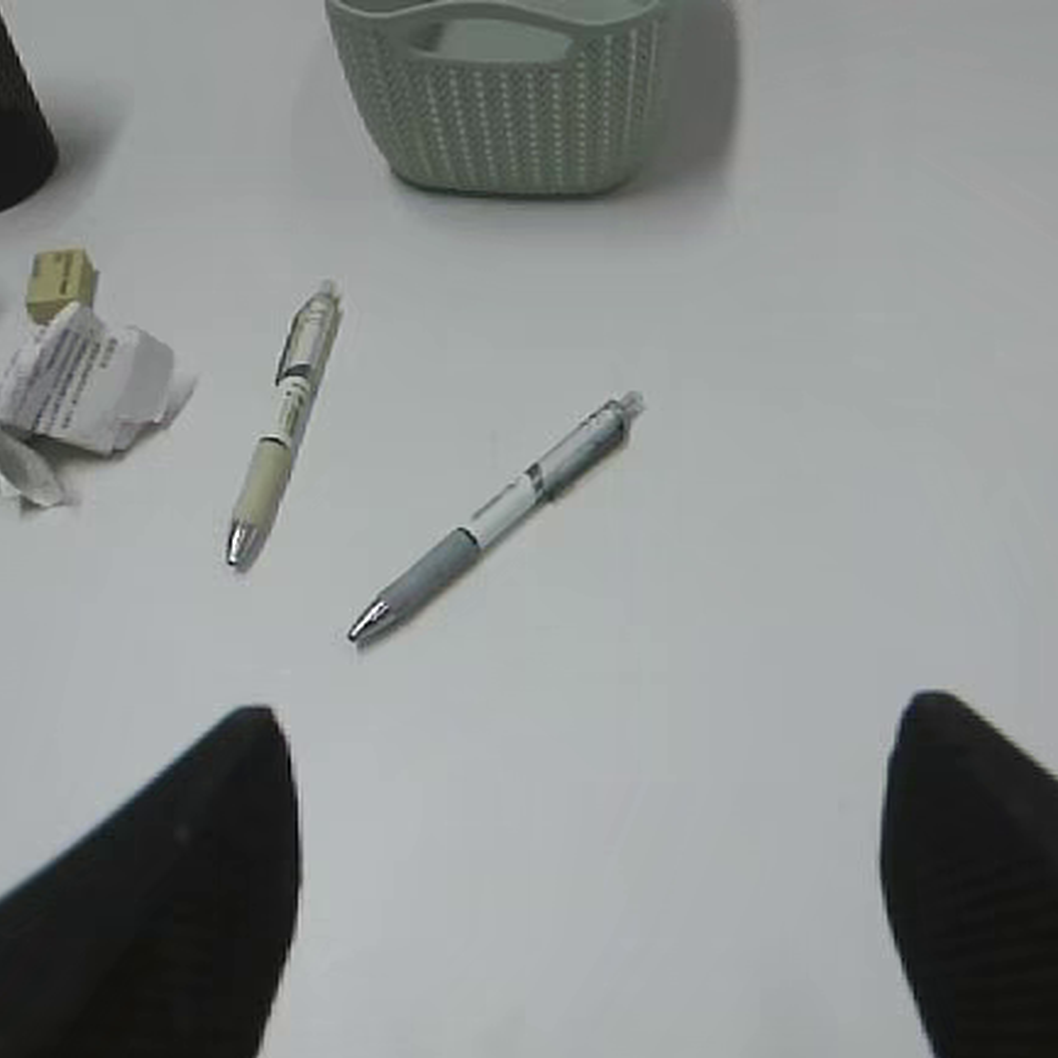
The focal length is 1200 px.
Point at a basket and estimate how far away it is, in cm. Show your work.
Location: (482, 96)
Edges: (355, 97), (663, 97)
Apparent size = 663 − 355 = 308 px
Actual size ≈ 12.8 cm
Distance = focal length × actual size / apparent size = 1200 × 12.8 / 308 = 49.9 cm
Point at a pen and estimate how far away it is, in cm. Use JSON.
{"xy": [599, 433], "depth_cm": 43.6}
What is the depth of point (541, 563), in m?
0.410
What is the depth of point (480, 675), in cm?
38.3
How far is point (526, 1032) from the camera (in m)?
0.317
